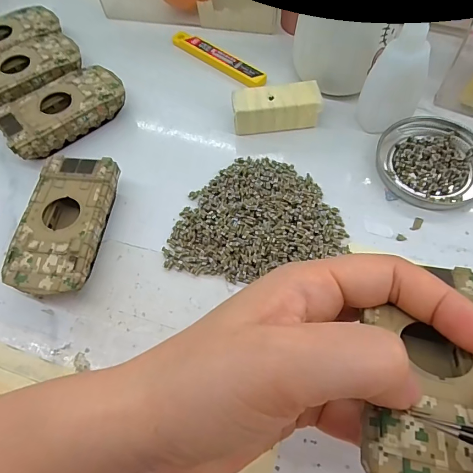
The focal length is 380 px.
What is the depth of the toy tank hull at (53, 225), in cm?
25.8
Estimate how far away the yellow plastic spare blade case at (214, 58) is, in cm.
34.1
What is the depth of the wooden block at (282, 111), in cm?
30.0
